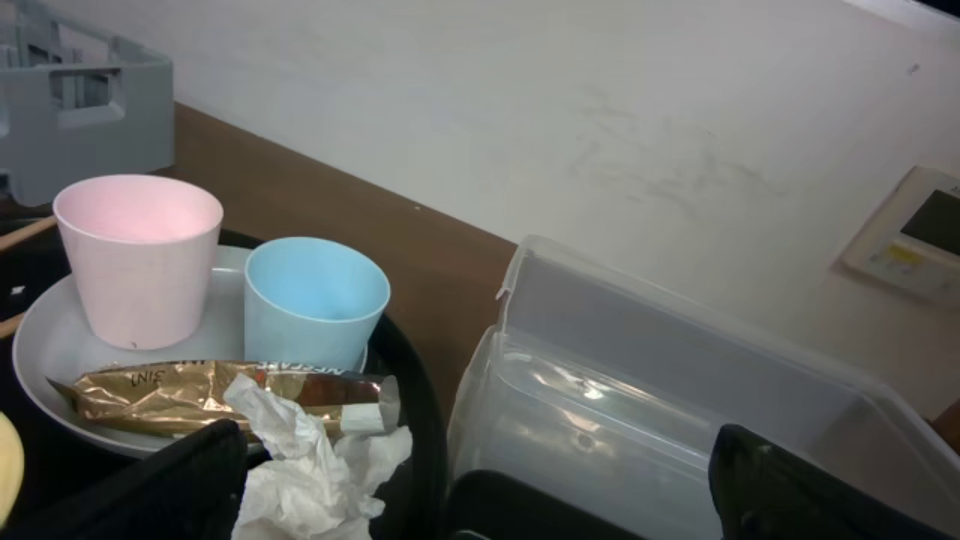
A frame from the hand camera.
[request] Please provide the x, y, z coordinates, in centimeters, of the blue cup in a frame centered at the closed fingertips of the gripper and aligned with the camera (x right, y down, z forward).
[reply] (-9.8, -2.3, 21.0)
[request] Can you work out the 3D position of the foil wrapper relative to the camera? Please use x right, y down, z forward and give the numbers in centimeters.
[reply] (-16.5, 6.6, 24.6)
